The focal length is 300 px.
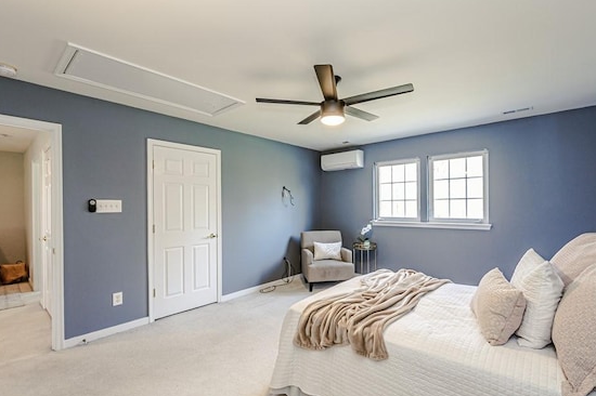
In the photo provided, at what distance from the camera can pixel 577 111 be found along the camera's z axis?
342cm

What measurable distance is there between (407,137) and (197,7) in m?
3.85

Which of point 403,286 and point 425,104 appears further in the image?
point 425,104

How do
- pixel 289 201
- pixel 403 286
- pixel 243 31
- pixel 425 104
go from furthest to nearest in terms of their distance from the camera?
pixel 289 201 > pixel 425 104 > pixel 403 286 > pixel 243 31

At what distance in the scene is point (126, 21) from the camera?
1882 mm

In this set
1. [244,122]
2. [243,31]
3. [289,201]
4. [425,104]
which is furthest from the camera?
[289,201]

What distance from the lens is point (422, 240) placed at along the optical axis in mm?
4598

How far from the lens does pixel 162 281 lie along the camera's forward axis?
362cm

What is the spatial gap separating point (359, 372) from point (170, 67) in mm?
2579

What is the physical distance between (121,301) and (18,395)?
3.86 feet

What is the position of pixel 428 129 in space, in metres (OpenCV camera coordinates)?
(1.90, -0.99, 4.35)

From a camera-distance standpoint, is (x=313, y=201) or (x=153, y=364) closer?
(x=153, y=364)

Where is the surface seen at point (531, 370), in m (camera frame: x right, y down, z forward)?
(1.01, 0.75, 1.24)

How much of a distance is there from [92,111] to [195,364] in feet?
8.66

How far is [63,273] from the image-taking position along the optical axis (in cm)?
289

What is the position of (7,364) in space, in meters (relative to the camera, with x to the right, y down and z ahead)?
(-2.44, 1.40, 2.56)

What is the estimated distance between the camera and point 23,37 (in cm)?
208

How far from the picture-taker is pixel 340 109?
2426 millimetres

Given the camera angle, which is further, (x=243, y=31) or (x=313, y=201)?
(x=313, y=201)

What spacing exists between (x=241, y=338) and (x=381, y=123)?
123 inches

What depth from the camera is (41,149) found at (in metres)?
3.97

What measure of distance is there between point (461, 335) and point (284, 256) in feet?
12.4

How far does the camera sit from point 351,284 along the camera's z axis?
259 centimetres
